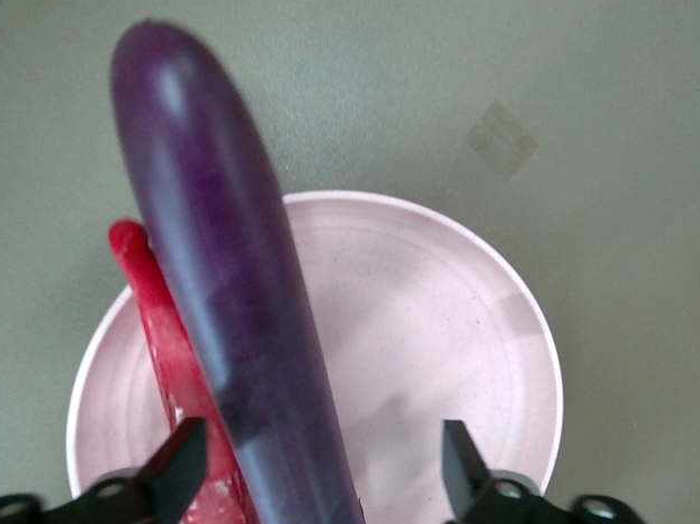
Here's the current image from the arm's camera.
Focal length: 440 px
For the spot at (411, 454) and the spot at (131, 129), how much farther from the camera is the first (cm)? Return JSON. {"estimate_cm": 8.0}
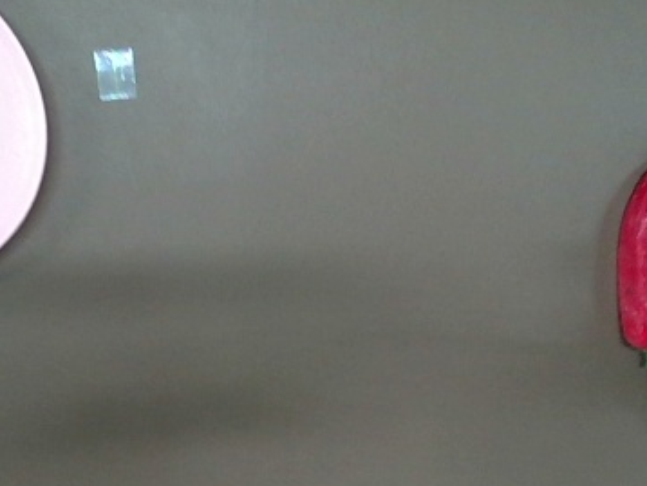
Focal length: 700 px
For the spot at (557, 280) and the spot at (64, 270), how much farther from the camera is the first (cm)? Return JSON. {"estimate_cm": 9.5}
